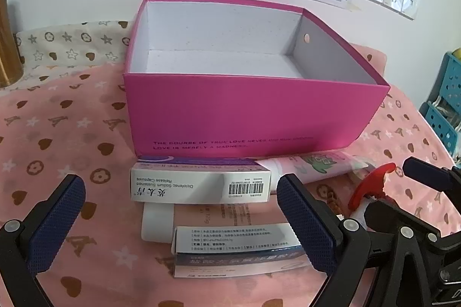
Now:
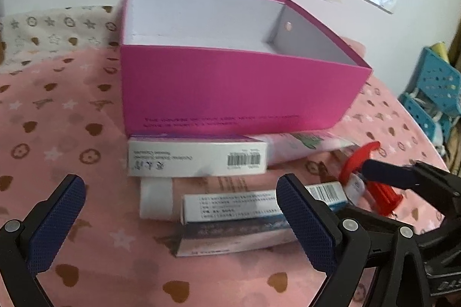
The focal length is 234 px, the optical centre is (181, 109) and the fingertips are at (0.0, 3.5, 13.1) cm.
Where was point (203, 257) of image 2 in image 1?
[200, 280]
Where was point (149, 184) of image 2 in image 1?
[151, 209]
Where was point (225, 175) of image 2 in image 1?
[227, 202]
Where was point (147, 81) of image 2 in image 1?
[154, 107]
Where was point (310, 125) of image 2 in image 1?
[324, 145]
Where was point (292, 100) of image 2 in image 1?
[305, 122]
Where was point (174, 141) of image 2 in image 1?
[176, 169]
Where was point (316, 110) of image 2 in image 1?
[331, 130]
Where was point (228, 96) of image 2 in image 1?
[237, 121]
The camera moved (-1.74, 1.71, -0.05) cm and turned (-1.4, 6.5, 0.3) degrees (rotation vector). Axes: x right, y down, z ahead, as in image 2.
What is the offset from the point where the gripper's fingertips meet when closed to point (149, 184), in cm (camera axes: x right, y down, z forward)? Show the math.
Match in image 1: (151, 209)
Lens distortion: small
With the camera's turn undone = (151, 209) rotated by (1.4, -6.5, -0.3) degrees = (124, 205)
Parallax in x = 124 - 149 = -25 px
Pixels from centre = 124 - 181 = -57 px
Depth = (focal length * move right - pixels from centre * move ahead) / parallax = (234 * (-1.74) - (-57) * (-0.05)) / (-25) = (-407.16 - 2.85) / (-25) = -410.01 / (-25) = 16.4 cm
Right of the camera: about -2.3 cm
Down from the camera: about 5.6 cm
From the fingertips = (right, down, depth) - fingertips = (-2.3, 5.6, 16.4) - (0.0, 3.5, 13.1) = (-2.3, 2.1, 3.3) cm
Between the fingers? no
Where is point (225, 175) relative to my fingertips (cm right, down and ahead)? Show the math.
Match in image 1: (227, 202)
Lens distortion: small
With the camera's turn undone = (227, 202) rotated by (1.4, -6.5, -0.3) degrees = (200, 194)
Parallax in x = 200 - 225 = -25 px
Pixels from centre = 200 - 181 = 19 px
Depth = (focal length * move right - pixels from centre * move ahead) / parallax = (234 * (-1.74) - 19 * (-0.05)) / (-25) = (-407.16 - (-0.95)) / (-25) = -406.21 / (-25) = 16.2 cm
Right of the camera: about 3.2 cm
Down from the camera: about 4.8 cm
From the fingertips = (right, down, depth) - fingertips = (3.2, 4.8, 16.2) - (0.0, 3.5, 13.1) = (3.2, 1.3, 3.1) cm
Between the fingers? no
